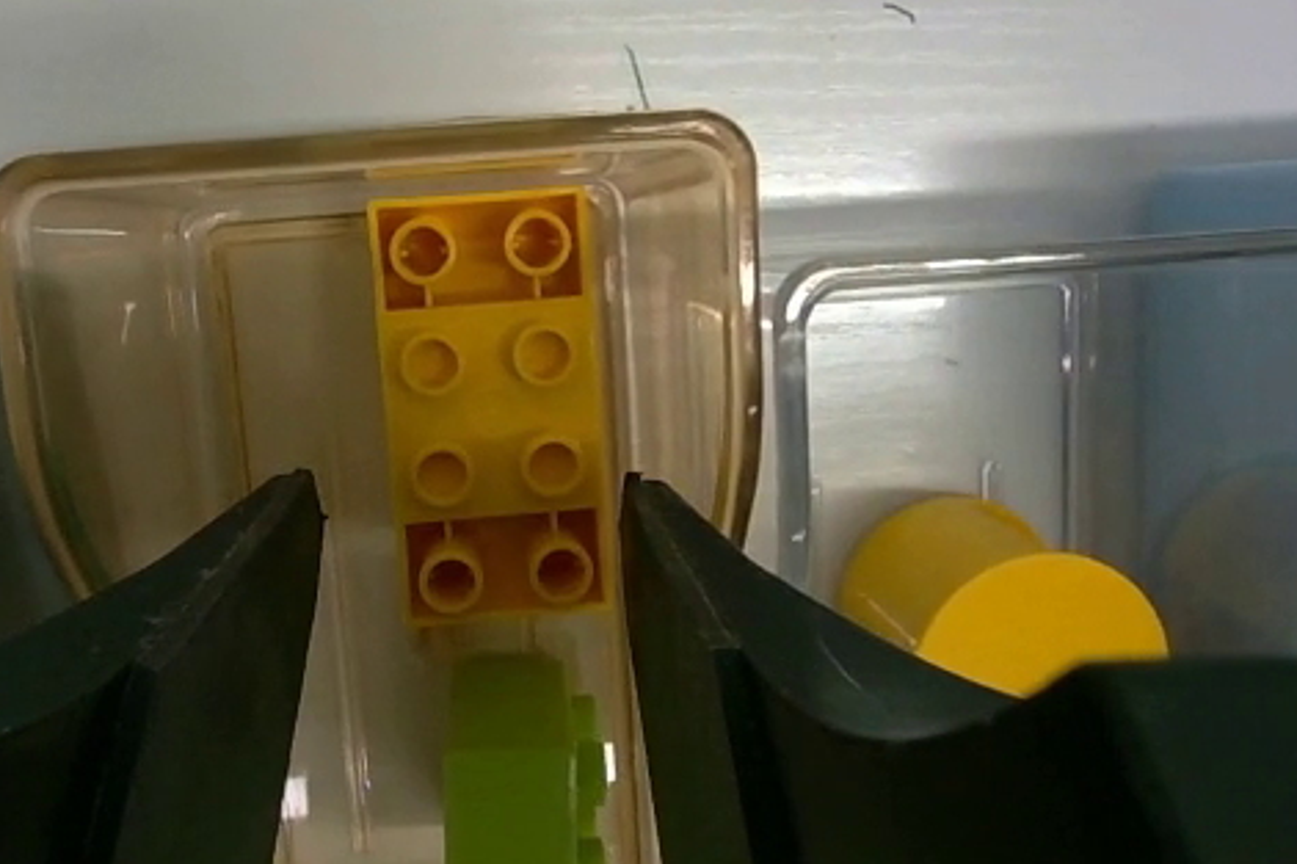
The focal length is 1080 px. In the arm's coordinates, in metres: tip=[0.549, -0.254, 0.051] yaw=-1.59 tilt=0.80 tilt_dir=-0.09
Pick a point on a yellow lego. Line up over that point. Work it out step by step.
Yellow lego: at (489, 346)
Going straight down, the gripper lands at: (465, 489)
Offset right in the image ≈ 0.004 m
Offset up in the image ≈ 0.021 m
Image right, in the arm's axes = (cos(yaw), sin(yaw)) = (cos(-1.59), sin(-1.59)) = (-0.019, -1.000)
Image up, in the arm's axes = (-sin(yaw), cos(yaw)) = (1.000, -0.019)
Move = offset right · image right + offset up · image up = 0.004 · (-0.019, -1.000) + 0.021 · (1.000, -0.019) = (0.021, -0.004) m
Target = tip + move = (0.549, -0.254) + (0.021, -0.004) = (0.570, -0.258) m
Length of the move = √(0.021² + (-0.004)²) = 0.021 m
Lined up before the move (within 0.02 m)? 0.021 ≥ 0.02, so no
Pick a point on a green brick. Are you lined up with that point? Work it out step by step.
Green brick: at (525, 788)
Going straight down, the gripper lands at: (465, 489)
Offset right in the image ≈ 0.008 m
Offset up in the image ≈ -0.042 m
Image right, in the arm's axes = (cos(yaw), sin(yaw)) = (cos(-1.59), sin(-1.59)) = (-0.019, -1.000)
Image up, in the arm's axes = (-sin(yaw), cos(yaw)) = (1.000, -0.019)
Move = offset right · image right + offset up · image up = 0.008 · (-0.019, -1.000) + (-0.042) · (1.000, -0.019) = (-0.042, -0.007) m
Target = tip + move = (0.549, -0.254) + (-0.042, -0.007) = (0.507, -0.261) m
Length of the move = √((-0.042)² + (-0.007)²) = 0.043 m
Lined up (within 0.02 m)? 0.043 ≥ 0.02, so no
